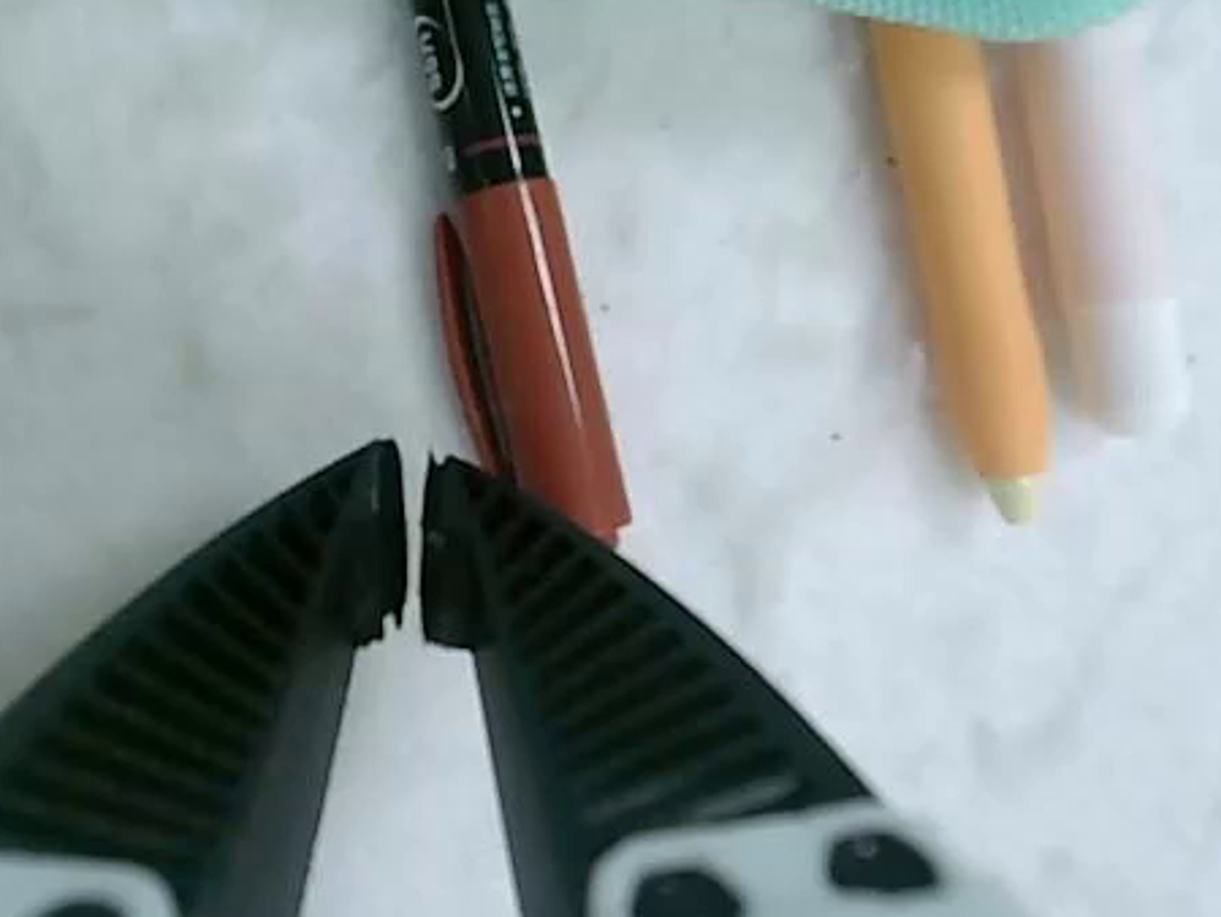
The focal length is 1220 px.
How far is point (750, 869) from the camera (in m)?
0.08
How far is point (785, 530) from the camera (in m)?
0.18
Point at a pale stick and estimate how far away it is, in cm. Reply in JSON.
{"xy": [1100, 275], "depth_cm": 18.2}
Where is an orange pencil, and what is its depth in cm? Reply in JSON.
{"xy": [959, 275], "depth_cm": 17.6}
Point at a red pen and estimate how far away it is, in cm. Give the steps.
Position in the image: (530, 302)
Edges: (434, 240), (559, 212)
Size in pixels = √((559 - 434)² + (240 - 212)²) = 128 px
True size ≈ 1.7 cm
Depth = focal length · true size / size in pixels = 1220 · 1.7 / 128 = 16.2 cm
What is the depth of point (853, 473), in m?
0.18
